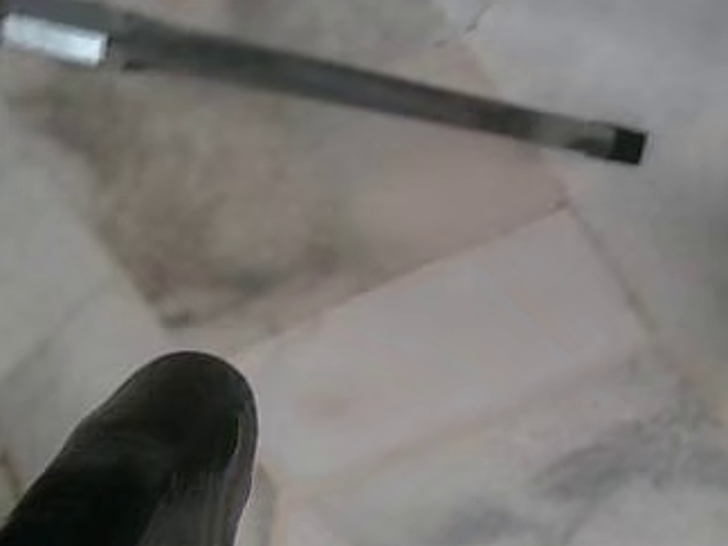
Operator: Give me the depth of the marble floor at <434, 410>. I need it in mm. Digits only.
Robot: 613
Operator: Estimate the distance between the camera and the surface at <52, 239>. I need it in mm. Digits only.
Robot: 673
Operator: Camera-to-surface at <160, 365> range? I need it in mm. Digits only.
Robot: 100
Operator: What is the depth value of the surface at <324, 365>? I need it in mm. Digits only.
Robot: 630
